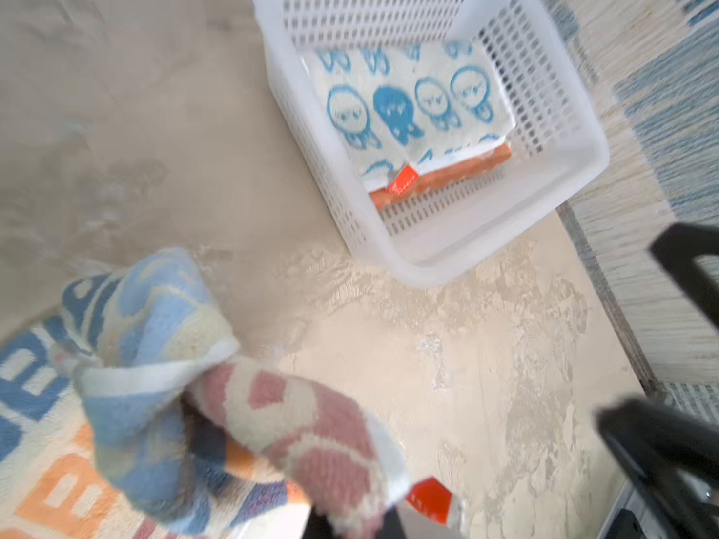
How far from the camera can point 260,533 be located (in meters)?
0.234

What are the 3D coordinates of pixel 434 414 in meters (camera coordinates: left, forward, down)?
(-0.072, 0.318, 0.132)

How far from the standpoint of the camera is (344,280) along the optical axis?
30.8cm

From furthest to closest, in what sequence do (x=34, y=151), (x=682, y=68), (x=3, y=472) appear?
(x=682, y=68)
(x=34, y=151)
(x=3, y=472)

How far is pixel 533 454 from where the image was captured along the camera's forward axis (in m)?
0.362

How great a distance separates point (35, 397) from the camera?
0.650 feet

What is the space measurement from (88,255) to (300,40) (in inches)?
9.73

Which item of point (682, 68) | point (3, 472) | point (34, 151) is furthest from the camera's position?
point (682, 68)

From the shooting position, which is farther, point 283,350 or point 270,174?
point 270,174

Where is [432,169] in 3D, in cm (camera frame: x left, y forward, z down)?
(-8.0, 36.0, -10.3)

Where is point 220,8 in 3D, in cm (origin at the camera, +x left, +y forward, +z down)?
(13.5, 31.7, -23.9)

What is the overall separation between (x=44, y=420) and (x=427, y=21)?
1.617ft

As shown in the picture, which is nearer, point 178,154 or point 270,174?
point 178,154

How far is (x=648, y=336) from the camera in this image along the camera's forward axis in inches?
19.94

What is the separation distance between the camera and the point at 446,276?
22.5 centimetres

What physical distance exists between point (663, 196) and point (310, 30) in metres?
0.479

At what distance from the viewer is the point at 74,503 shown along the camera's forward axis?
19.6 centimetres

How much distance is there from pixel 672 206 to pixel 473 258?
0.384 metres

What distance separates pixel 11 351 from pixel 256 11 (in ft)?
0.836

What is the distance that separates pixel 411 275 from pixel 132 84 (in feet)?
0.874

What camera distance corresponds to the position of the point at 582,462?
0.393 metres

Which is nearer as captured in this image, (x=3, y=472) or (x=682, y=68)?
(x=3, y=472)

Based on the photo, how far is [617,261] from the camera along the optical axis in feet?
1.645
